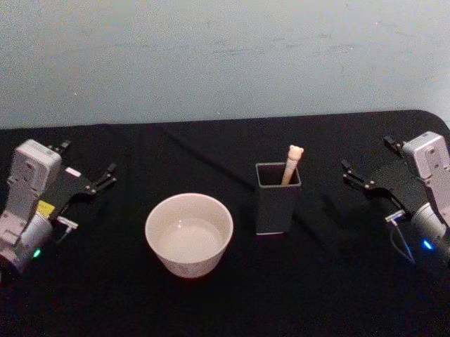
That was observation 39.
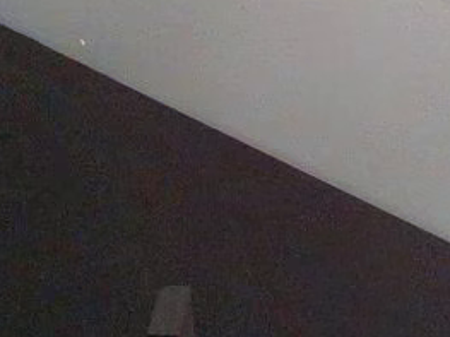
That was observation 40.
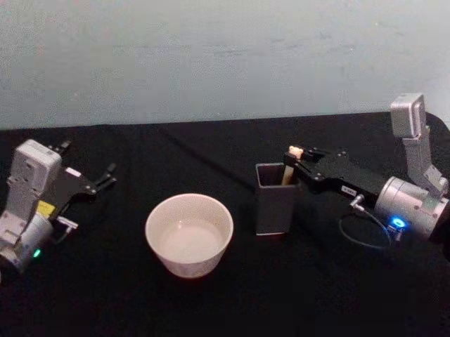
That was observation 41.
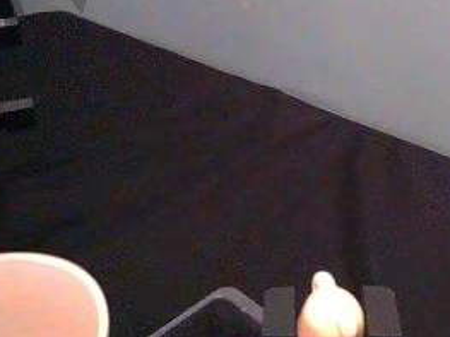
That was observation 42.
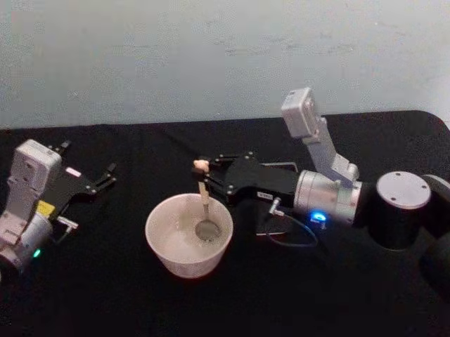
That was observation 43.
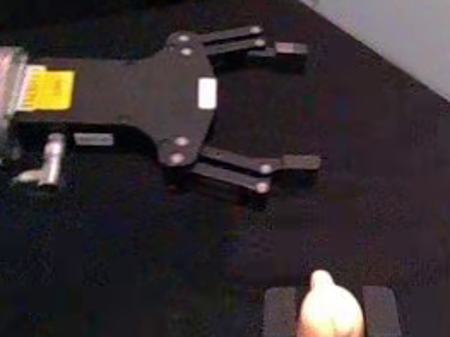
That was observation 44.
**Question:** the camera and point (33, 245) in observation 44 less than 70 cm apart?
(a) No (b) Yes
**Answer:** b

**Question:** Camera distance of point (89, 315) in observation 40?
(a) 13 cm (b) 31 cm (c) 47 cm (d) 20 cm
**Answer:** b

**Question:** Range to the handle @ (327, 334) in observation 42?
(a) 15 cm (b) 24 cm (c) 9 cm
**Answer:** a

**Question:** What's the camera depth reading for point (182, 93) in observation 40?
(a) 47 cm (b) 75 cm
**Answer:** a

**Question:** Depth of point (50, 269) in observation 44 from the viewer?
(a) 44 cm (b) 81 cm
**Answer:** a

